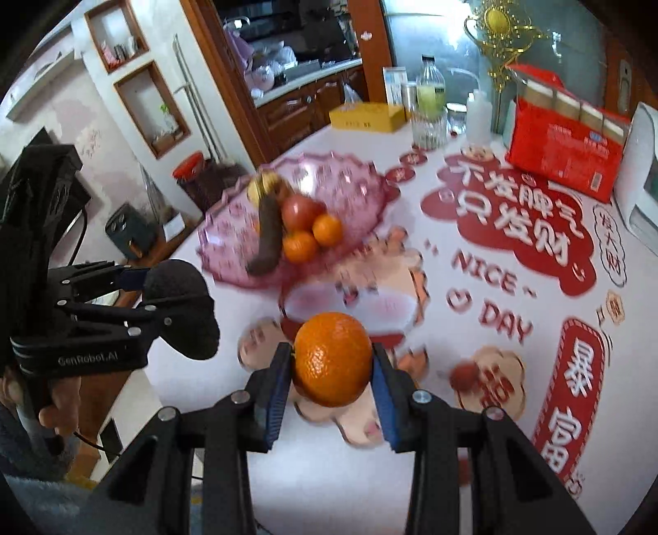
**Question:** the large orange how wide
**Answer:** around 36 mm

**Question:** Which is farther from the spot the photo was taken from, the large orange or the small red fruit?
**Answer:** the small red fruit

